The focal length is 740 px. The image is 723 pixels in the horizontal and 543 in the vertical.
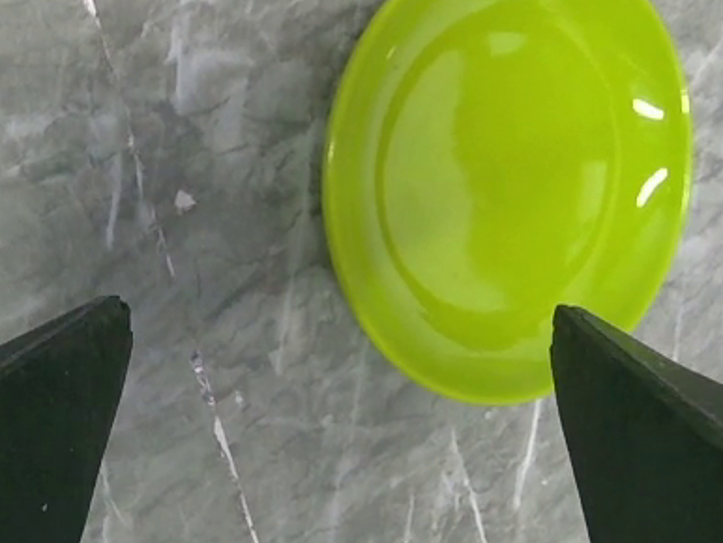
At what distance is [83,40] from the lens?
7.08 inches

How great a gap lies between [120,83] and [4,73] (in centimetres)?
2.7

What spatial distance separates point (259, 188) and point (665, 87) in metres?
0.153

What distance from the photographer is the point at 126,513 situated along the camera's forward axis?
209 millimetres

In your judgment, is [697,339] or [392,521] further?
[697,339]

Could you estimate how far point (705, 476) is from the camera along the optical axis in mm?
82

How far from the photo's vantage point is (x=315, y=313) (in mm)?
226

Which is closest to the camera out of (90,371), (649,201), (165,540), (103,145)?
(90,371)

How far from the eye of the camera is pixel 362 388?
240mm

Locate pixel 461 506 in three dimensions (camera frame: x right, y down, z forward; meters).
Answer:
(0.036, 0.085, 0.270)

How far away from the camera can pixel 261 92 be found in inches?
8.04

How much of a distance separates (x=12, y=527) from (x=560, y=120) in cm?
20.7

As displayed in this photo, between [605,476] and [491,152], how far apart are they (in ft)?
0.467

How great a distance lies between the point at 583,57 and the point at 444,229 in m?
0.079

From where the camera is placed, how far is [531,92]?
0.794ft

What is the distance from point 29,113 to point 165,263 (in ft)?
0.169

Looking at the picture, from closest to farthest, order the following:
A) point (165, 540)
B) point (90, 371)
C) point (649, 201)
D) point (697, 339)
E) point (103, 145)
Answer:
point (90, 371), point (103, 145), point (165, 540), point (649, 201), point (697, 339)

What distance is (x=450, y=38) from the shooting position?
0.726 ft

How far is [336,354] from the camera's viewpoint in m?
0.232

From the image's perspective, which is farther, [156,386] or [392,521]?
[392,521]

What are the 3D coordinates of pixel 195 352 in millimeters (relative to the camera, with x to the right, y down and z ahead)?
(-47, 23, 210)

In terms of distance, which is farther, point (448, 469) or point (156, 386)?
point (448, 469)

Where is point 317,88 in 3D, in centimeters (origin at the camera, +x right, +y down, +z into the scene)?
(-1.3, -5.4, 21.2)
